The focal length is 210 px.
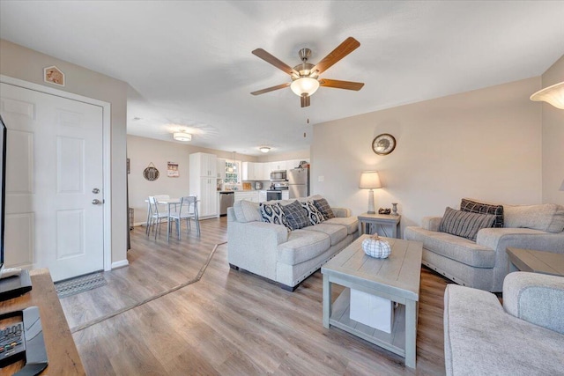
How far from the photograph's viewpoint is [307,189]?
18.9 feet

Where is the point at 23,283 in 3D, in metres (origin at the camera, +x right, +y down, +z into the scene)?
(-1.18, 0.43, 0.94)

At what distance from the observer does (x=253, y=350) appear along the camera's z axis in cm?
136

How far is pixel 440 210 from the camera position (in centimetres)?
309

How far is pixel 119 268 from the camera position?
2.57 metres

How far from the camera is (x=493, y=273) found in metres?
1.92

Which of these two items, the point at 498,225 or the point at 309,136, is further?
the point at 309,136

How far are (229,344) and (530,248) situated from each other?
2.61 metres

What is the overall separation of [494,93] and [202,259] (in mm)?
4534

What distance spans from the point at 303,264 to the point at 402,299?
1062 millimetres

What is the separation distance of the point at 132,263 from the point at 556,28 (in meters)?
4.98

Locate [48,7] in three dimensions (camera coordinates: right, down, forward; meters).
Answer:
(-1.74, -1.35, 1.54)

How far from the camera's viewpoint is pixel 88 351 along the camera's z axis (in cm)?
133

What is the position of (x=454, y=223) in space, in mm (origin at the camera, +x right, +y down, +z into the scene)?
(2088, 427, 2510)

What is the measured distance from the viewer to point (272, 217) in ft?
8.43

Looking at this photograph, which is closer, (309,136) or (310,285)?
(310,285)

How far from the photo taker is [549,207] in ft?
6.39

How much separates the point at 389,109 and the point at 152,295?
4.13 metres

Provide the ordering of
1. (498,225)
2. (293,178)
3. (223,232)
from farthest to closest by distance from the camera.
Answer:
(293,178), (223,232), (498,225)

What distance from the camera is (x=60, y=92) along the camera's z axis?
7.15 feet

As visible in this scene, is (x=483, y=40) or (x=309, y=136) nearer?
(x=483, y=40)

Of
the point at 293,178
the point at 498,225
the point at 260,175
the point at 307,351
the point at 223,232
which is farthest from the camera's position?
the point at 260,175

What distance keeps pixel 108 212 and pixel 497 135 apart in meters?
5.04
